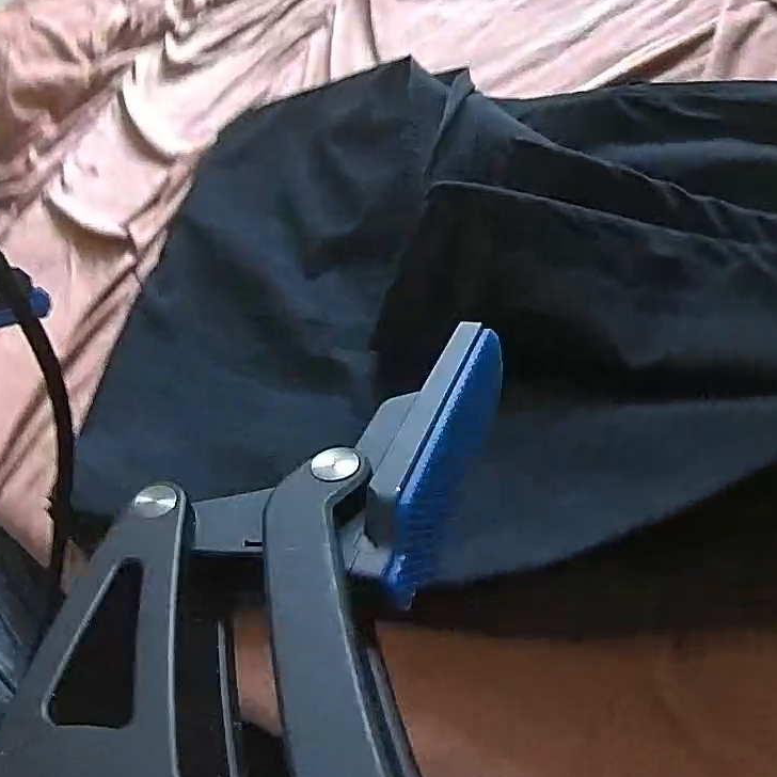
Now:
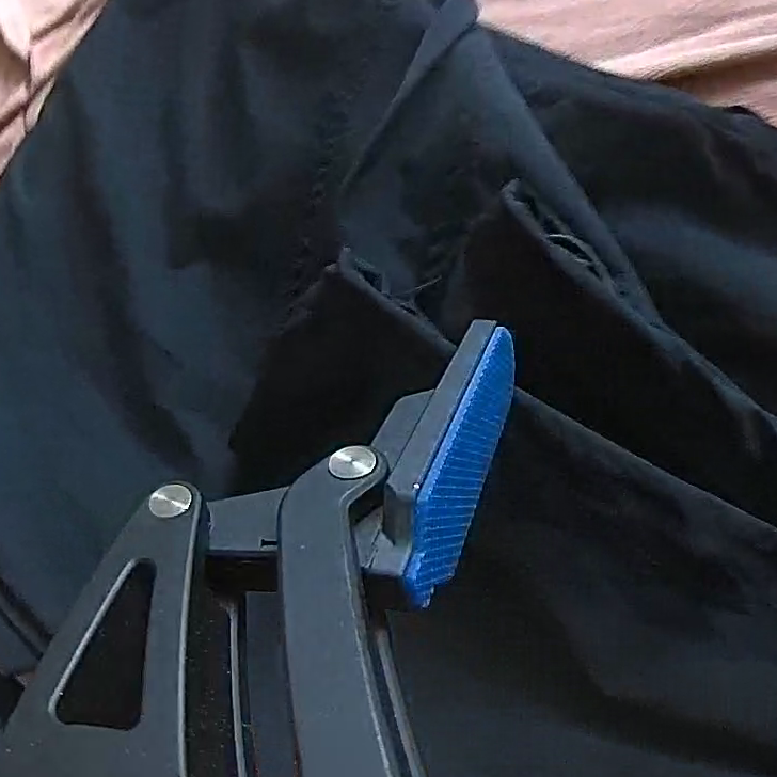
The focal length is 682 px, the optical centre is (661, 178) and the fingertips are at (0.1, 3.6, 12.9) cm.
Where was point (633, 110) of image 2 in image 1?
[580, 102]
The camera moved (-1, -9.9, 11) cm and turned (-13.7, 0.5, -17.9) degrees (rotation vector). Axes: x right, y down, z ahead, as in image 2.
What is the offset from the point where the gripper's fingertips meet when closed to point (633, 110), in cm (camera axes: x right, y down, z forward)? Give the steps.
Same point in image 1: (580, 102)
Lens distortion: small
Without the rotation = (580, 102) rotated by (13.7, -0.5, 17.9) degrees = (624, -93)
Disparity in y = -93 - 110 = -203 px
Pixels from centre = -93 - 178 = -271 px
Depth = (focal length * move down - pixels from centre * move ahead) / disparity = (682 * (-9.9) - (-271) * 11) / (-203) = (-6751.8 - (-2981)) / (-203) = -3770.8 / (-203) = 18.6 cm
Right of the camera = (x - centre x) * depth / focal length = (633 - 661) * 18.6 / 682 = -0.8 cm
Down from the camera = (y - centre y) * depth / focal length = (110 - 178) * 18.6 / 682 = -1.9 cm
Offset = (right, down, depth) - fingertips = (-0.8, -1.9, 18.6) - (0.1, 3.6, 12.9) = (-0.9, -5.5, 5.7) cm
If I closed now, would that point be between the fingertips? no
